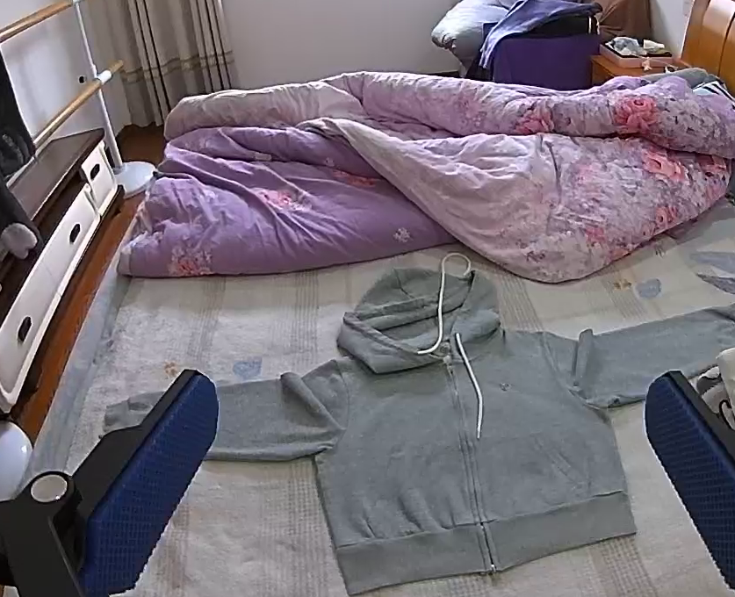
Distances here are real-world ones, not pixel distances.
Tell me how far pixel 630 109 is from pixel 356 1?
2362mm

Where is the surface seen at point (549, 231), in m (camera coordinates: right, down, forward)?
(0.380, -0.137, 1.082)

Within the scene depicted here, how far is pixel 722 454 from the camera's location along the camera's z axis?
81 mm

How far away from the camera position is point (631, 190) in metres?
1.054

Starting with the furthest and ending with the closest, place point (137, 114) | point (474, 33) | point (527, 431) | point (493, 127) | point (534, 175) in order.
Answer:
point (137, 114) > point (474, 33) > point (493, 127) > point (534, 175) > point (527, 431)

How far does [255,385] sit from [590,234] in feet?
2.378

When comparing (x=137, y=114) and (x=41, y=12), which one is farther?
(x=137, y=114)

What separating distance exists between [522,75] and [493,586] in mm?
2160

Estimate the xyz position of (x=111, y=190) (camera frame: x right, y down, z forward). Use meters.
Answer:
(-1.263, -0.485, 2.391)

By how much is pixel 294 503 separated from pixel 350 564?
0.136 m

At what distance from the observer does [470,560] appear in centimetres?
65.5

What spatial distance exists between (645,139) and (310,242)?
2.686 feet

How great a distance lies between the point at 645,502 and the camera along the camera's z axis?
672 mm

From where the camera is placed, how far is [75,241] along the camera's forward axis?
79.83 inches

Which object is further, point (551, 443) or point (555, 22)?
point (555, 22)

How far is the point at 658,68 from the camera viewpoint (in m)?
1.856

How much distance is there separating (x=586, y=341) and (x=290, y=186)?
30.90 inches

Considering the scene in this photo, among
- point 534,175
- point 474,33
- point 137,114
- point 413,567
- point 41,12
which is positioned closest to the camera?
point 413,567

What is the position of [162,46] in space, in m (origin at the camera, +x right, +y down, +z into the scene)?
(-1.310, -1.493, 2.909)

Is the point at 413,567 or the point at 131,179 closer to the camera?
the point at 413,567

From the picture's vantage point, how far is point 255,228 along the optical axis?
46.93 inches

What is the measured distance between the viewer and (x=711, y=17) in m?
1.493

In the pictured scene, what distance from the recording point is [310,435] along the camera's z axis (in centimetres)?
85.2
